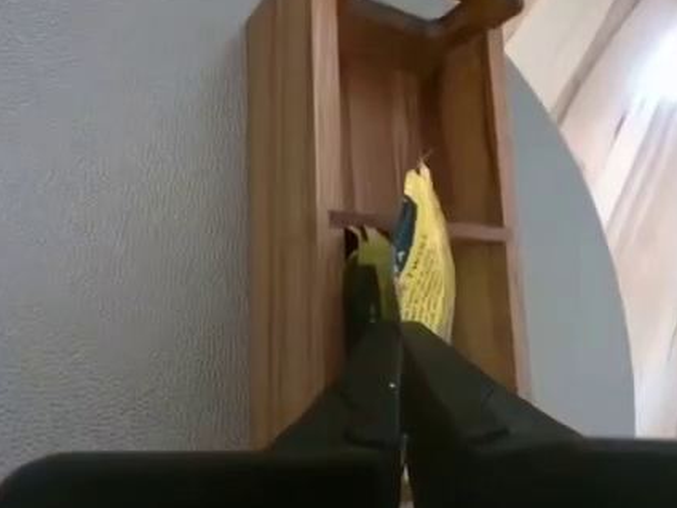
Prompt: The yellow tea packet at (423, 269) and the spot at pixel (665, 307): which of them is farther from the lens?
Response: The spot at pixel (665, 307)

Prompt: Looking at this photo, what's the depth of the spot at pixel (192, 347)?
Response: 15.8 centimetres

Prompt: How much distance separates the camera from the spot at pixel (668, 75)?
Response: 35.1 centimetres

Prompt: Estimate the distance from the camera to the spot at pixel (558, 187).
Response: 26.4 centimetres

